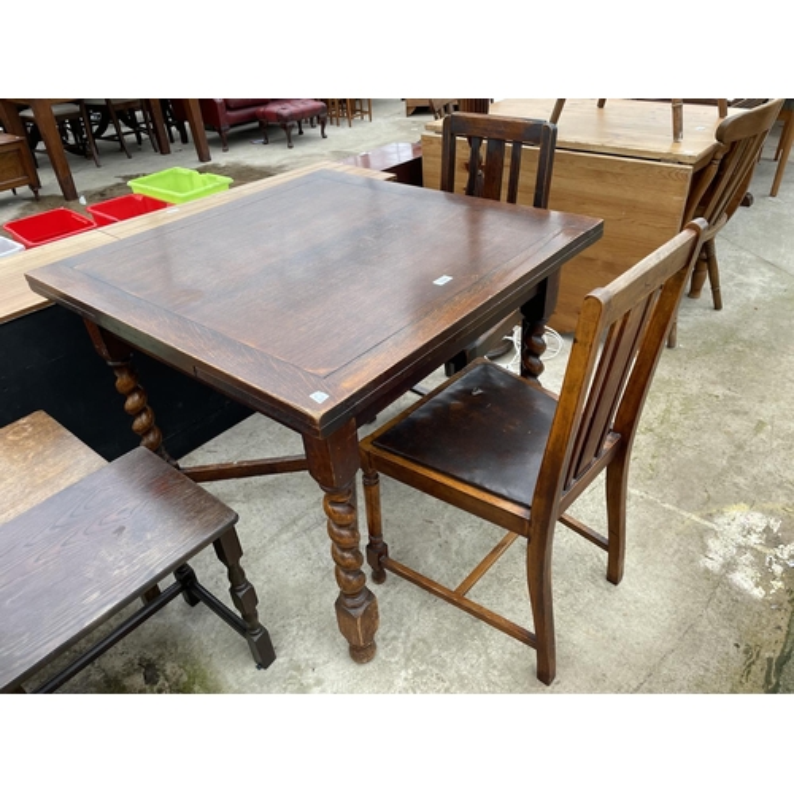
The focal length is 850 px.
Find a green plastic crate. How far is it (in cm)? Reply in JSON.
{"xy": [180, 185], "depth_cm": 343.4}
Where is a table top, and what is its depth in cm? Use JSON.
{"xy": [318, 289], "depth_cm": 178.1}
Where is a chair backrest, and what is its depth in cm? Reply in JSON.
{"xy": [616, 359], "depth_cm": 157.1}
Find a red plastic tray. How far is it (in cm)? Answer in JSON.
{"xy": [124, 208], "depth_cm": 314.7}
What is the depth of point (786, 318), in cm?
325.0
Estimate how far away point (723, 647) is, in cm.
195.8
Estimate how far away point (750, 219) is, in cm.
419.9
